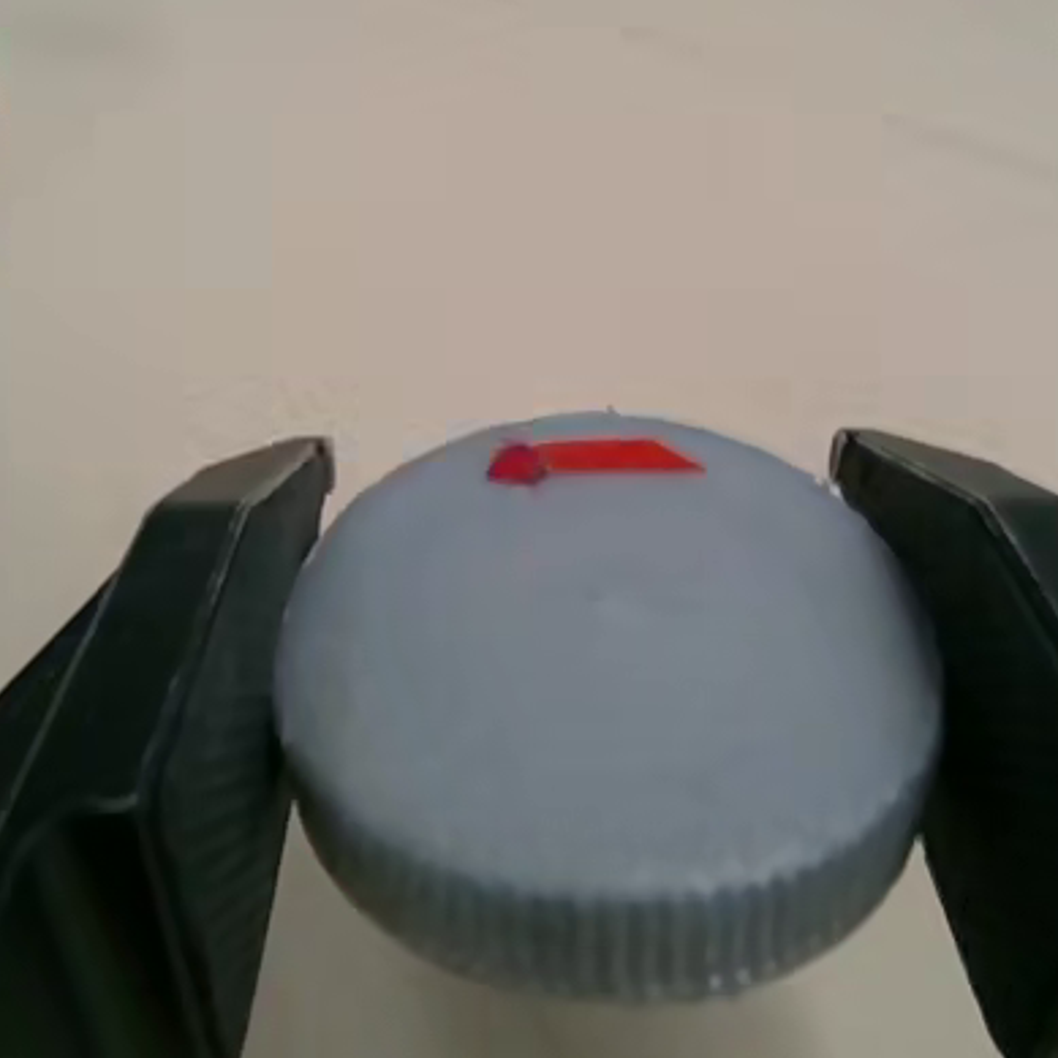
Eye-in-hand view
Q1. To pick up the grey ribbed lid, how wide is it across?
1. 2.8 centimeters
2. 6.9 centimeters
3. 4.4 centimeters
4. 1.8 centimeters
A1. 3

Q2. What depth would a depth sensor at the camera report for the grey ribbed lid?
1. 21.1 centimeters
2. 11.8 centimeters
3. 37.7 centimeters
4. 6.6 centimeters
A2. 4

